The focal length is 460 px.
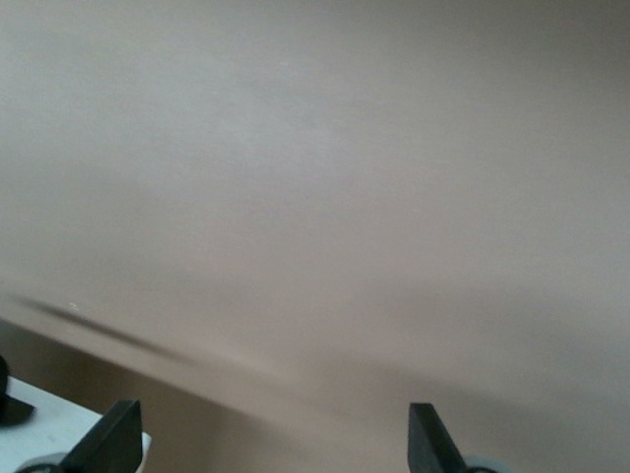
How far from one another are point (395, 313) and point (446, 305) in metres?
0.039

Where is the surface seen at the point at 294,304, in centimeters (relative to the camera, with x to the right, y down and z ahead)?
(-1.7, 5.6, 37.4)

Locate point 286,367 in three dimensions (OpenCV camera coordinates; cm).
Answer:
(-2.4, 11.0, 37.8)

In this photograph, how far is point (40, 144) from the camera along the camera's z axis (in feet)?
1.360

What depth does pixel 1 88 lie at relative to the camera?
42.0 cm

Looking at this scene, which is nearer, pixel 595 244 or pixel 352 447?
pixel 595 244

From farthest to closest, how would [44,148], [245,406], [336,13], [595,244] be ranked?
[44,148], [245,406], [336,13], [595,244]

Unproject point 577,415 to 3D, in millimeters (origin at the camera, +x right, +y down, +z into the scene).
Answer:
(195, 133, 334)

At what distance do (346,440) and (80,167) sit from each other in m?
0.333

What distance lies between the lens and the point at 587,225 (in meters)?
0.326

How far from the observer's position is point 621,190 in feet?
1.052

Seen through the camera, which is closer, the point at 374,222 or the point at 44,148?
the point at 374,222

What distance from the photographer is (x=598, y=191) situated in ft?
1.062

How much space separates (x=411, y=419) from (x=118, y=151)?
35.4cm

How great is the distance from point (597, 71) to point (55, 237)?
463 millimetres

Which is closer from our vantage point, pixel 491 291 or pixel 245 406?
pixel 491 291

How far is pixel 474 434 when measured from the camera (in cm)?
35.0

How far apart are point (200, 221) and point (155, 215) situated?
0.042 meters

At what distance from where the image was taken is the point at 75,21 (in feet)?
1.314

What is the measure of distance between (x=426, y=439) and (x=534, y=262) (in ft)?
0.824

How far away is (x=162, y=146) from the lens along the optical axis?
1.278 feet

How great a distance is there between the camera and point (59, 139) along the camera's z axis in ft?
1.346

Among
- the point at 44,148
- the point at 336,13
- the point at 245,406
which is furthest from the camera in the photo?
the point at 44,148
